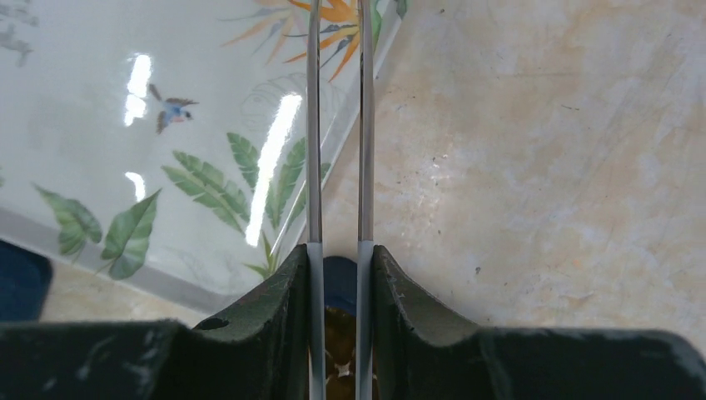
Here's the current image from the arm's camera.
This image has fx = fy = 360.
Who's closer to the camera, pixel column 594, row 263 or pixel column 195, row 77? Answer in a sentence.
Pixel column 195, row 77 is nearer the lens.
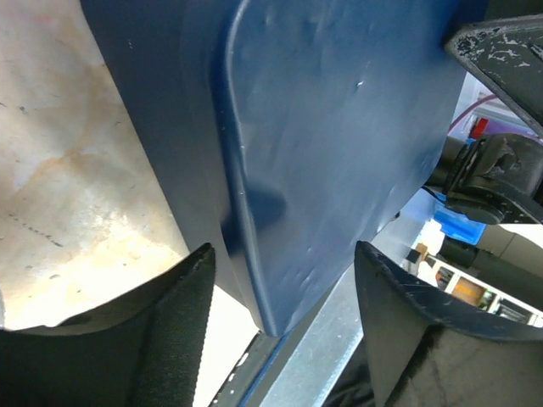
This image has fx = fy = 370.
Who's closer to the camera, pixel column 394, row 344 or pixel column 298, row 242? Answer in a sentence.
Pixel column 394, row 344 is nearer the lens.
